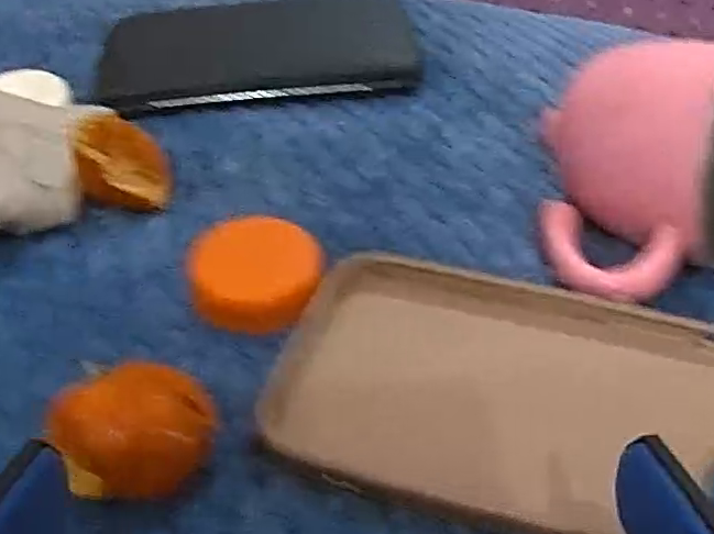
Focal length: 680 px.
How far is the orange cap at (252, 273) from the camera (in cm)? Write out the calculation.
Real size ≈ 4.0 cm
Endpoints: (187, 261), (316, 286)
Size in pixels = sqrt((316 - 187)^2 + (286 - 261)^2) = 131 px
Distance = focal length * real size / size in pixels = 680 * 4.0 / 131 = 20.8 cm
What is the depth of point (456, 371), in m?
0.178
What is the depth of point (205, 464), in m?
0.157
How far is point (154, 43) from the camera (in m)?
0.314
